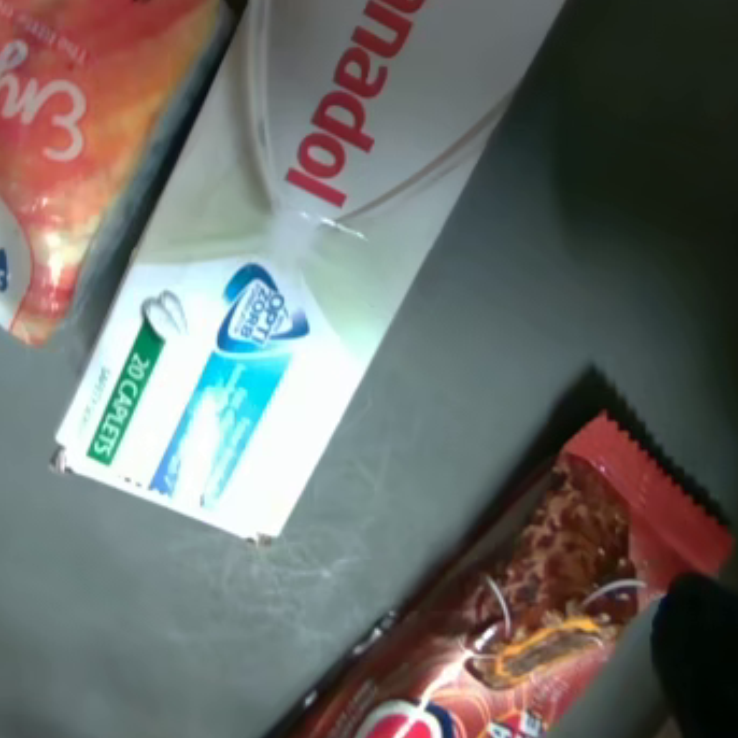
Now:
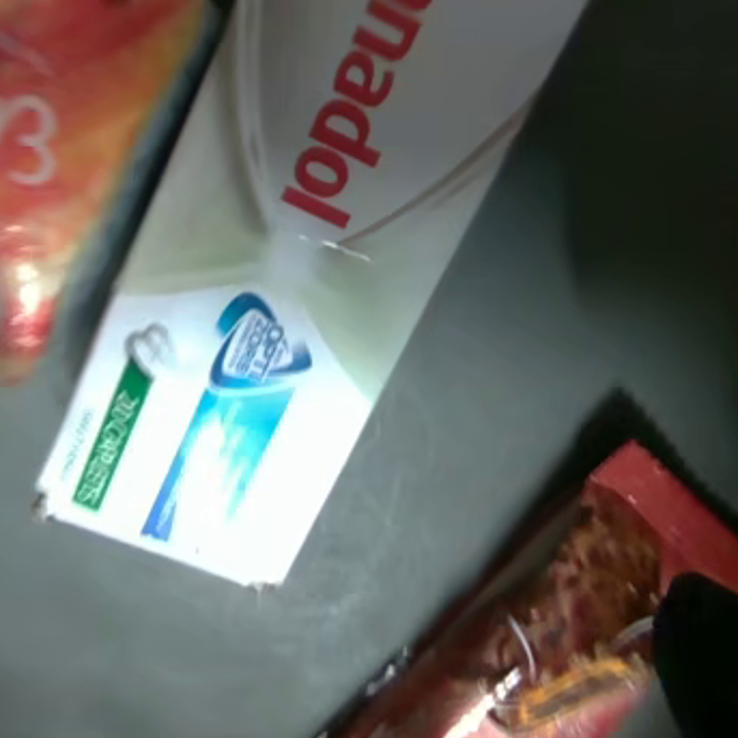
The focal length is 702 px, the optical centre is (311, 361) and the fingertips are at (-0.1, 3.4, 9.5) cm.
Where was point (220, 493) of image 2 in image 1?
[222, 451]
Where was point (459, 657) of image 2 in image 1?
[440, 615]
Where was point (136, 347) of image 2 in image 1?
[151, 311]
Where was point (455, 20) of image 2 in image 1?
[445, 20]
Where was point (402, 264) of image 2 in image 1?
[393, 241]
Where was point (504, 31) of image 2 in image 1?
[489, 26]
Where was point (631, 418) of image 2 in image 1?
[604, 395]
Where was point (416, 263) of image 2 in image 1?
[405, 240]
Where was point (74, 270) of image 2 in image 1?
[96, 240]
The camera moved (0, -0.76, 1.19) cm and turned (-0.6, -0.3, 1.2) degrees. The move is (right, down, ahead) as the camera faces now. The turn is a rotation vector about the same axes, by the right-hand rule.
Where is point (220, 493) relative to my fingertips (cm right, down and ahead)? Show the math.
Match in image 1: (222, 451)
Lens distortion: small
With the camera's turn undone = (222, 451) rotated by (0.6, 0.3, -1.2) degrees = (228, 445)
Parallax in y = 445 - 493 = -48 px
Pixels from centre = 445 - 361 = 84 px
Depth = (focal length * move down - pixels from centre * move ahead) / parallax = (702 * (-0.76) - 84 * 1.19) / (-48) = (-533.52 - 99.96) / (-48) = -633.48 / (-48) = 13.2 cm
Right of the camera = (x - centre x) * depth / focal length = (220 - 311) * 13.2 / 702 = -1.7 cm
Down from the camera = (y - centre y) * depth / focal length = (493 - 361) * 13.2 / 702 = 2.5 cm
Offset = (right, down, depth) - fingertips = (-1.7, 2.5, 13.2) - (-0.1, 3.4, 9.5) = (-1.6, -0.9, 3.7) cm
Between the fingers? no
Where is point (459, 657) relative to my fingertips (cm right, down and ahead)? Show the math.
Match in image 1: (440, 615)
Lens distortion: small
With the camera's turn undone = (440, 615) rotated by (0.6, 0.3, -1.2) degrees = (449, 604)
Parallax in y = 604 - 657 = -53 px
Pixels from centre = 604 - 361 = 243 px
Depth = (focal length * move down - pixels from centre * move ahead) / parallax = (702 * (-0.76) - 243 * 1.19) / (-53) = (-533.52 - 289.17) / (-53) = -822.69 / (-53) = 15.5 cm
Right of the camera = (x - centre x) * depth / focal length = (459 - 311) * 15.5 / 702 = 3.3 cm
Down from the camera = (y - centre y) * depth / focal length = (657 - 361) * 15.5 / 702 = 6.5 cm
Offset = (right, down, depth) - fingertips = (3.3, 6.5, 15.5) - (-0.1, 3.4, 9.5) = (3.4, 3.1, 6.0) cm
Between the fingers? no
